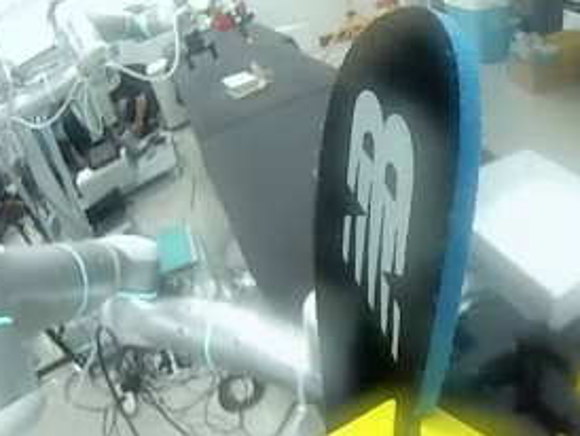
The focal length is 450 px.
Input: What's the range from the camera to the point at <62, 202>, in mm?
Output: roughly 1914 mm
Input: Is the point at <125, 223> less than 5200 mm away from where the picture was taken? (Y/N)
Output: Y
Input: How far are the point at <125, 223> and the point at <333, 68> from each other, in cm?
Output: roughly 136.8 cm
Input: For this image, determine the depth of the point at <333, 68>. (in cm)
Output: roughly 197.6 cm
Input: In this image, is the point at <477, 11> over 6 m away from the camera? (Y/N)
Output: N
